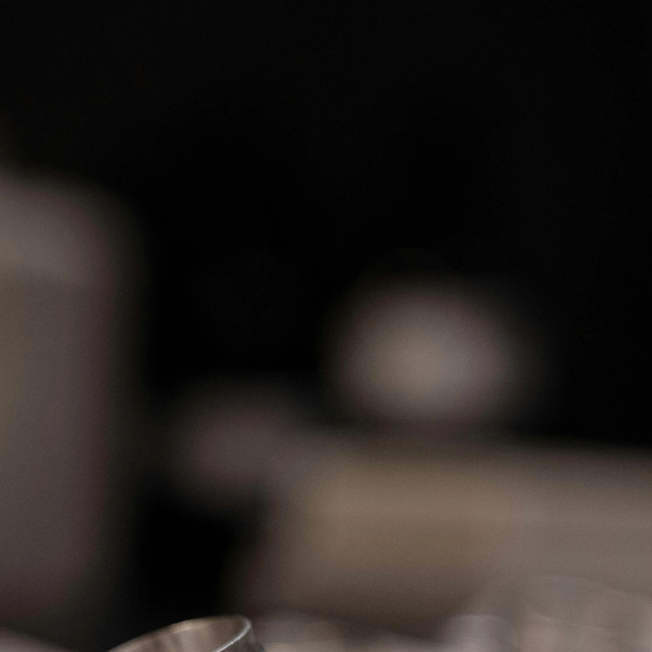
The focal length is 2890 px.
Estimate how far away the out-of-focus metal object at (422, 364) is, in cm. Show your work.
Edges: (326, 355), (542, 355)
Real size ≈ 10.8 cm
Size in pixels = 542 - 326 = 216 px
Depth = focal length · real size / size in pixels = 2890 · 10.8 / 216 = 144.5 cm
